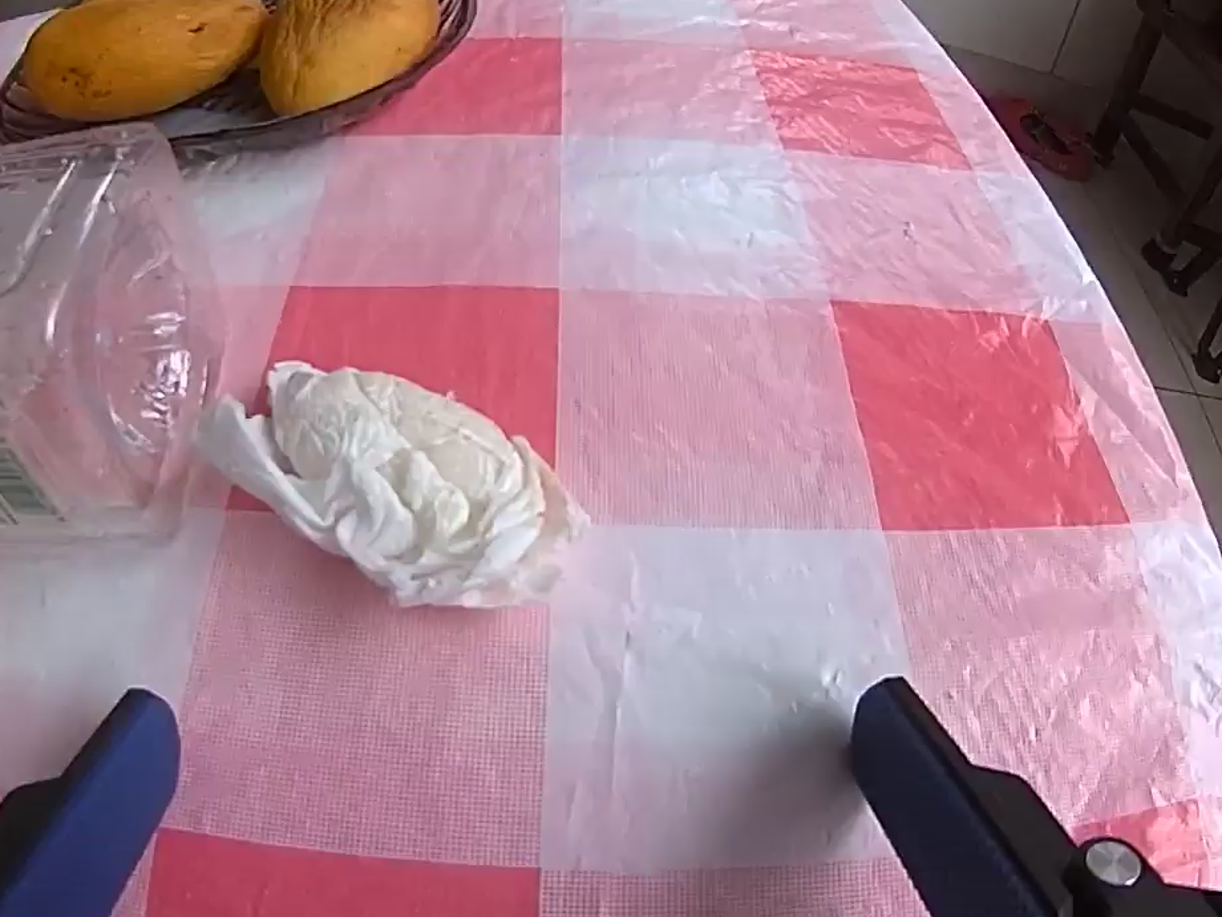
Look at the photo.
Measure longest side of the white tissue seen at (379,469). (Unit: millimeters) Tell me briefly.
Taking its longest dimension, the white tissue seen at (379,469) measures about 54 mm.
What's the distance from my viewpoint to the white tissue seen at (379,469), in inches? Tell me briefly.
The white tissue seen at (379,469) is at a depth of 4.6 in.
